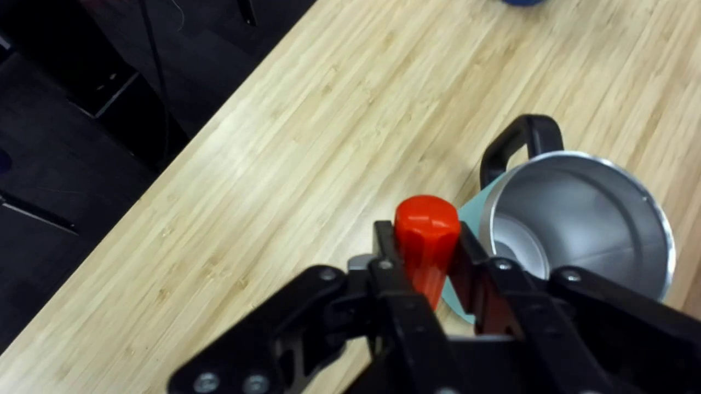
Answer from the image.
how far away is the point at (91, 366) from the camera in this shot The depth is 10.0 in.
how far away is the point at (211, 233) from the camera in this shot The depth is 11.0 in.
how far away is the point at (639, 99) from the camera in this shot The depth is 12.9 in.
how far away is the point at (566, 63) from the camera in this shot The depth is 13.2 in.
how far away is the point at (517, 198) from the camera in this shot The depth is 10.1 in.
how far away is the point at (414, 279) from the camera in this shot The depth is 6.3 in.
